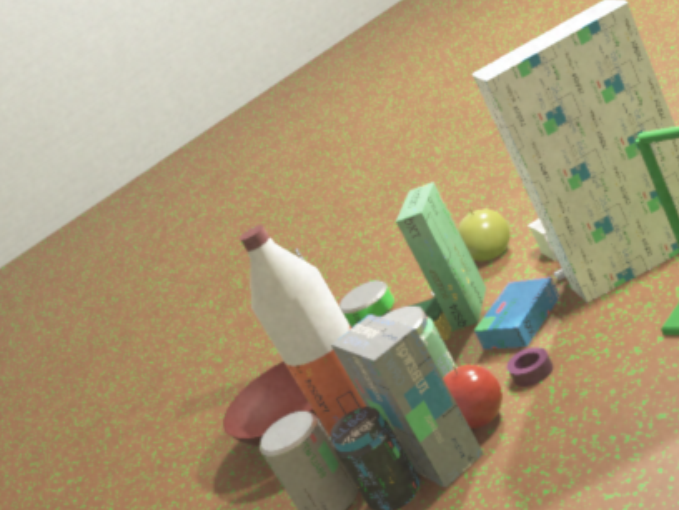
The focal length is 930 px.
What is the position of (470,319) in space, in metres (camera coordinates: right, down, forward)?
(0.180, 0.089, 1.283)

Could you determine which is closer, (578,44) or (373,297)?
(578,44)

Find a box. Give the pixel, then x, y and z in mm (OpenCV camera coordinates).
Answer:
[589,150], at (302, -125, 1130)

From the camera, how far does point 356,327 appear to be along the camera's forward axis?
3.372 ft

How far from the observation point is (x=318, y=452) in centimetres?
102.1

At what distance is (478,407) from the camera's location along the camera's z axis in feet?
3.382

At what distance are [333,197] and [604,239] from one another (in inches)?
40.70

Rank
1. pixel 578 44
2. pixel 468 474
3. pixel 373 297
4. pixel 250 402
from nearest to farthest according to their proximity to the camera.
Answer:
pixel 468 474 < pixel 578 44 < pixel 250 402 < pixel 373 297

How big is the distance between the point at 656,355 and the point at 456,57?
1.867m

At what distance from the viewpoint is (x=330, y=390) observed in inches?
42.14

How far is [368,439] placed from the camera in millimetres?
972

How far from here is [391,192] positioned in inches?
77.22

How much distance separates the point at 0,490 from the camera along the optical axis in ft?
5.198

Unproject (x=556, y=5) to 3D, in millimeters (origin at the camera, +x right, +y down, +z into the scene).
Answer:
(625, -715, 2707)

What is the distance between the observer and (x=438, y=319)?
4.173ft

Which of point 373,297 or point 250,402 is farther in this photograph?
point 373,297

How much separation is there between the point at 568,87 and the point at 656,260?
257mm

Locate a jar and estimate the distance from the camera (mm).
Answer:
(375, 459), 976 mm

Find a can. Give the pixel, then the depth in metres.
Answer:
(308,467), 1.017 metres

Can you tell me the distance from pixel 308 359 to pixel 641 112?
19.49 inches
